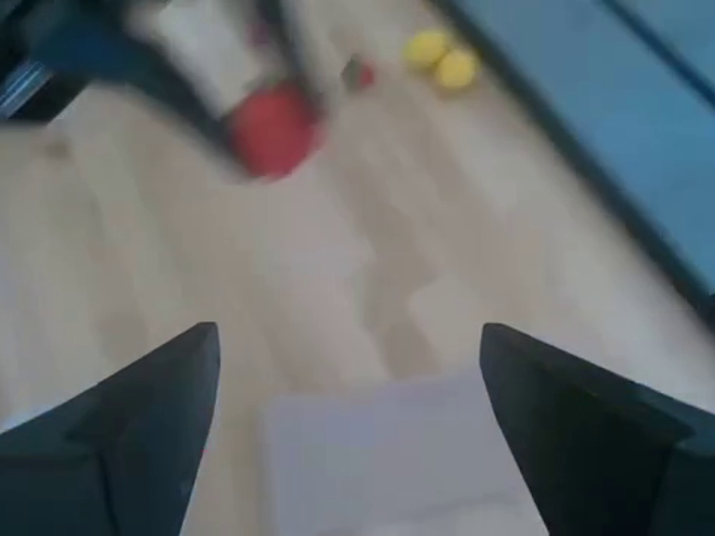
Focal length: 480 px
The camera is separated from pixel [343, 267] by 493mm.
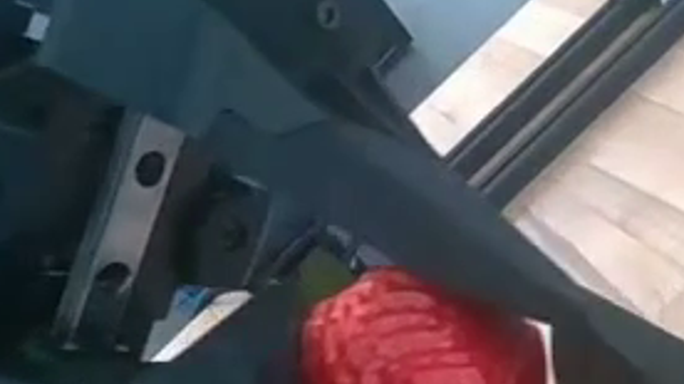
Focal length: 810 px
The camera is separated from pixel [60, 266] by 146mm.
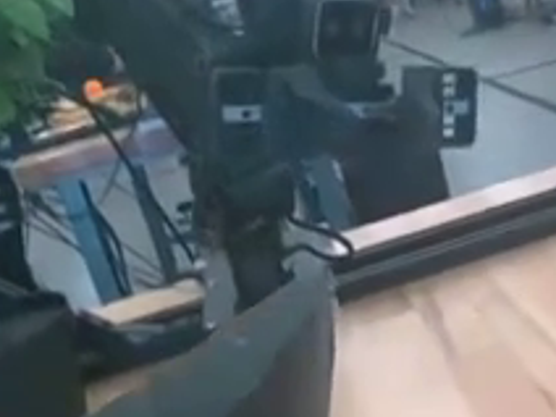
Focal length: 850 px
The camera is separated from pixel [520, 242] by 816mm.
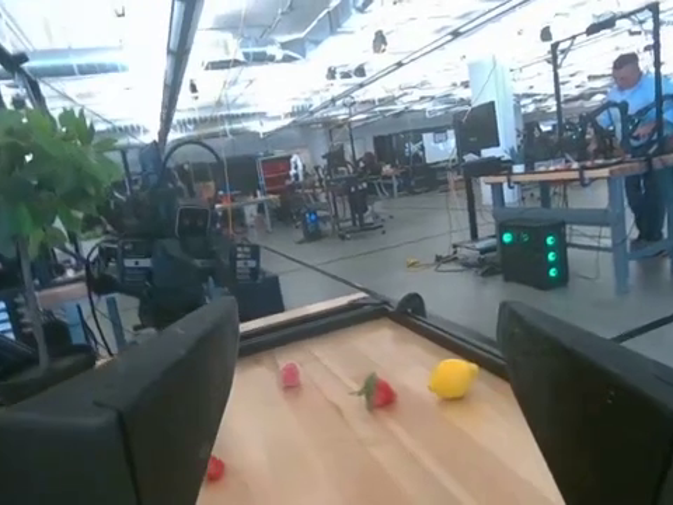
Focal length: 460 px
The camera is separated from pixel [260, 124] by 5138mm.
